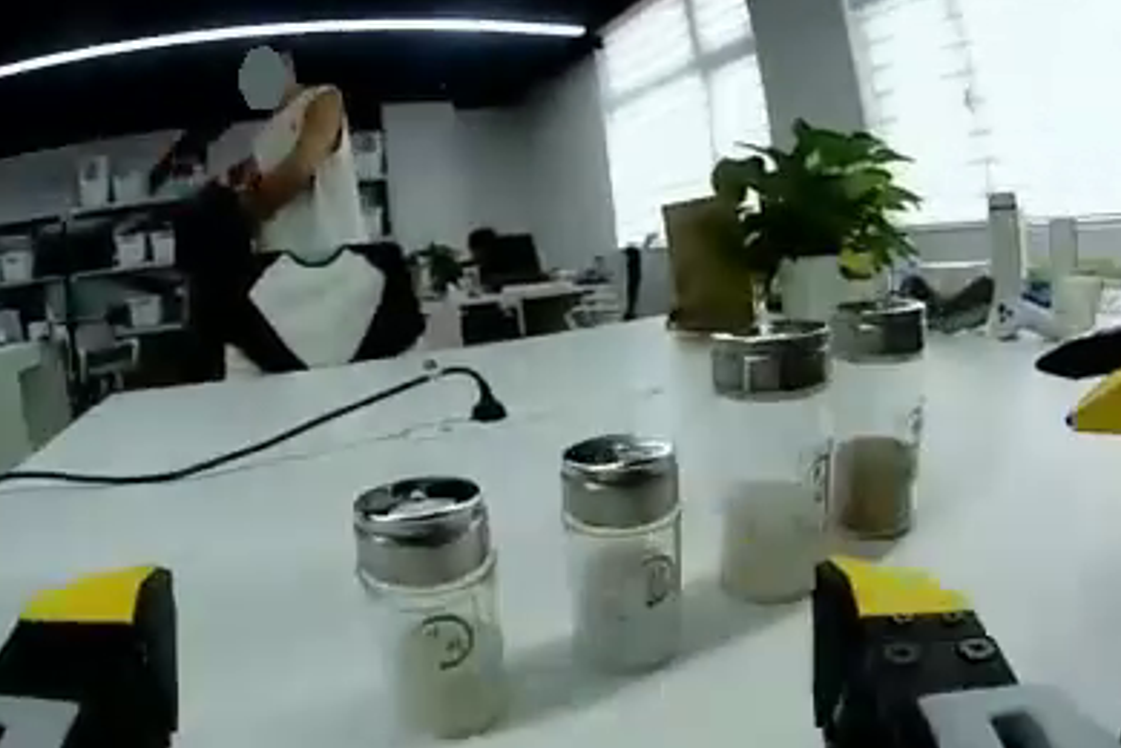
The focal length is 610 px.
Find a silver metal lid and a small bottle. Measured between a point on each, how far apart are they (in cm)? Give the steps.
Silver metal lid: at (616, 473), depth ≈ 20.1 cm
Small bottle: at (625, 530), depth ≈ 19.9 cm
Offset in the image plane ≈ 2.2 cm
Depth offset = 20.1 - 19.9 = 0.2 cm
Straight-line distance = √(offset in the image plane² + depth offset²) = √(2.2² + 0.2²) = 2.2 cm
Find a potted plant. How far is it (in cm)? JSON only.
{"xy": [814, 211], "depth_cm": 89.8}
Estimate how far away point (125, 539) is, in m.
0.346
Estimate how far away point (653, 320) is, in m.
1.396
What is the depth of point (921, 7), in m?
1.946
